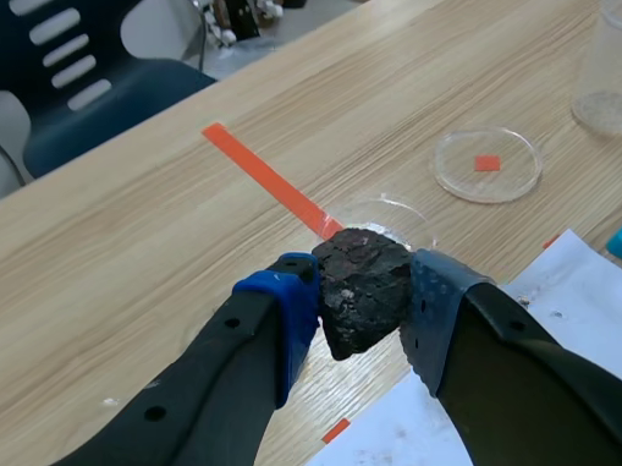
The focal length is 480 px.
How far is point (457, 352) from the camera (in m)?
0.111
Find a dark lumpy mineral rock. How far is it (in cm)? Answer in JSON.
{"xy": [365, 268], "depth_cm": 12.8}
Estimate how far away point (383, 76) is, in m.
0.509
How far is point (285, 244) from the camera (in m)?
0.391
